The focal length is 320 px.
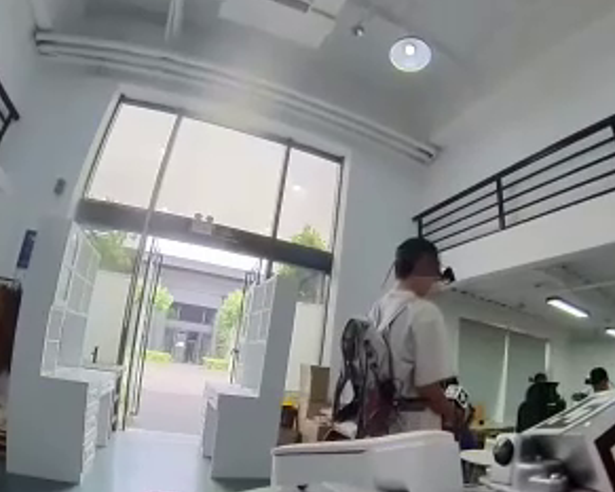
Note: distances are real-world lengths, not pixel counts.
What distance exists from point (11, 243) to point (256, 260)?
8.892ft

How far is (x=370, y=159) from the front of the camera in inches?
186.12

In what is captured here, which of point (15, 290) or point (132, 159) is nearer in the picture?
point (15, 290)

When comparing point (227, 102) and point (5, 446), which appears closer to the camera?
point (5, 446)

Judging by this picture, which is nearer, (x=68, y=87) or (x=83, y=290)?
(x=83, y=290)

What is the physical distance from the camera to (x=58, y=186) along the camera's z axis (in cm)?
290.0

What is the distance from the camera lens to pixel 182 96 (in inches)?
151.34

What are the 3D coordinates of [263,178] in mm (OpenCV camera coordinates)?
(-564, -886, 4207)

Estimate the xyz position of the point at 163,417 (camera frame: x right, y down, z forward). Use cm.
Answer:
(-161.0, 183.5, 296.0)

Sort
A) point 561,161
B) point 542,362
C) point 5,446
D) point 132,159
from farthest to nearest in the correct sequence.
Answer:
point 542,362, point 132,159, point 561,161, point 5,446

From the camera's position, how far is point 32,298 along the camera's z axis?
1.68m

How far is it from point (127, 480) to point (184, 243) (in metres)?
2.62

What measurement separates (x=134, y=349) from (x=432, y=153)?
479.3 centimetres

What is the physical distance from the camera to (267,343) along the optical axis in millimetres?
2443

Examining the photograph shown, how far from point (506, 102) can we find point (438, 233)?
1.91 m

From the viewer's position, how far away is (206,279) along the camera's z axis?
3.68 m

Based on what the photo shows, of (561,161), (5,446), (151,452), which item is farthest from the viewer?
(561,161)

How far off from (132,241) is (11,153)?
5.587 ft

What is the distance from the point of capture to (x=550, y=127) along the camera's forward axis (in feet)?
9.96

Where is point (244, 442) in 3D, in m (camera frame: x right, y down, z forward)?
(-0.483, 1.480, 2.077)

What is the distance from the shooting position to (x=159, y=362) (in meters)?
3.17

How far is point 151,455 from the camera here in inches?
81.46

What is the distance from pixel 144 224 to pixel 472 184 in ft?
12.99
